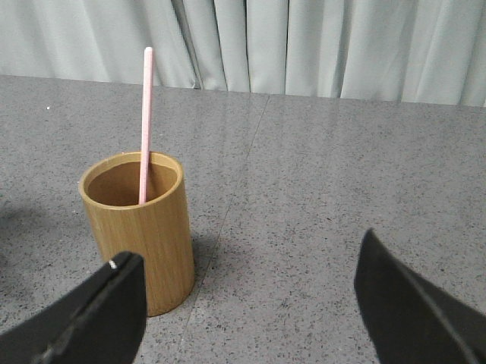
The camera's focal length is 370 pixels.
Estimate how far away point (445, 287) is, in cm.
36.7
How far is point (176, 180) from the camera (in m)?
0.319
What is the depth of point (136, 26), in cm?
74.0
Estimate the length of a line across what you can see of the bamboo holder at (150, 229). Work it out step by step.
True size ≈ 14.9 cm
Edges: (122, 153), (172, 308)
Size in pixels = sqrt((172 - 122)^2 + (308 - 153)^2) = 163 px
